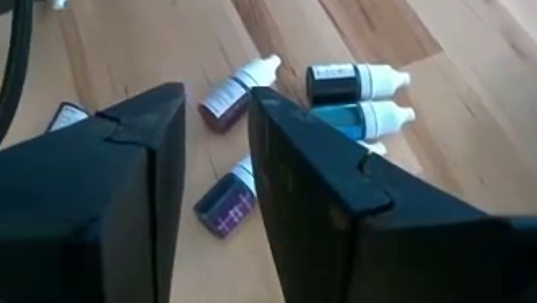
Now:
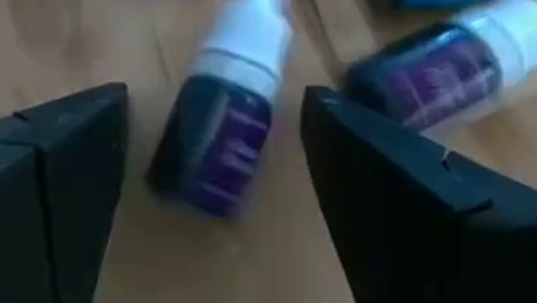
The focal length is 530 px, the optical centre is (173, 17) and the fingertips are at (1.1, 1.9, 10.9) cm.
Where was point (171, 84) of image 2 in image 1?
[217, 179]
